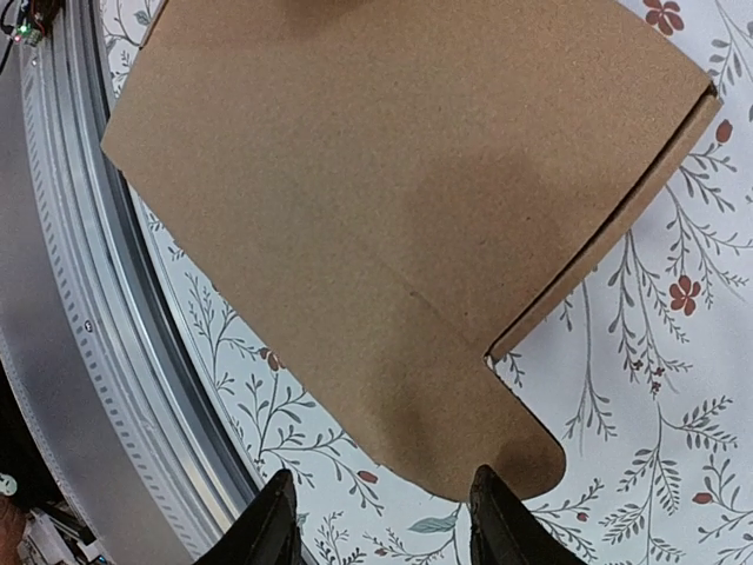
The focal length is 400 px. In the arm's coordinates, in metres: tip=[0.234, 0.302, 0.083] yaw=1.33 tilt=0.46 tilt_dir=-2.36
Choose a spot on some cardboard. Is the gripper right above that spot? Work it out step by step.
Cardboard: pixel (393, 177)
Where the gripper would land: (408, 447)
Error right in the image ≈ -0.005 m
Error up in the image ≈ 0.076 m
Image right, in the arm's axes = (cos(yaw), sin(yaw)) = (cos(1.33), sin(1.33)) = (0.238, 0.971)
Image up, in the arm's axes = (-sin(yaw), cos(yaw)) = (-0.971, 0.238)
Move = error right × image right + error up × image up = -0.005 × (0.238, 0.971) + 0.076 × (-0.971, 0.238) = (-0.075, 0.013) m
New position = tip + move = (0.234, 0.302) + (-0.075, 0.013) = (0.159, 0.315) m
Length of the move = √((-0.075)² + 0.013²) = 0.076 m
Lined up (within 0.02 m)? 0.076 ≥ 0.02, so no
